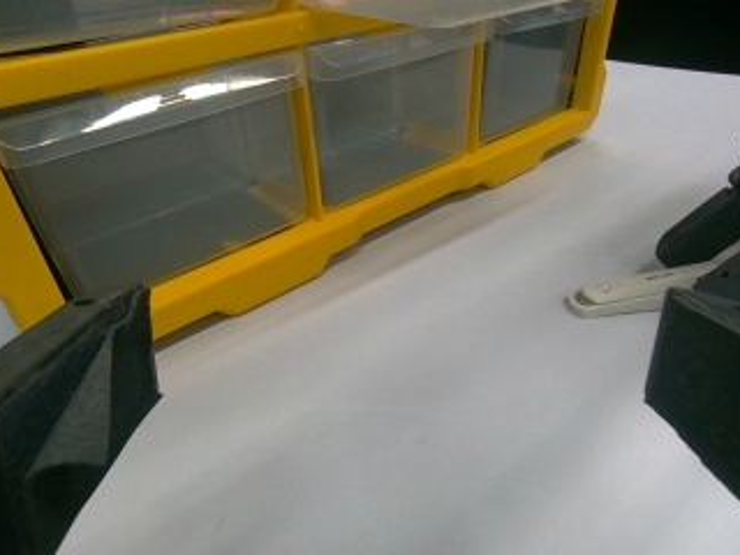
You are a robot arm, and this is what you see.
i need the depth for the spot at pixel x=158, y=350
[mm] 217mm.
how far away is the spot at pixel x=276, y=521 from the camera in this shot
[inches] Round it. 6in.
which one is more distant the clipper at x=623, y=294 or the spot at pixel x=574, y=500 The clipper at x=623, y=294.
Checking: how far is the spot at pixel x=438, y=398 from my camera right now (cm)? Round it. 19cm.
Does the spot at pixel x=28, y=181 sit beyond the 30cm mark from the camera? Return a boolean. False
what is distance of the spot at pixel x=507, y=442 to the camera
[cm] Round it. 17cm.
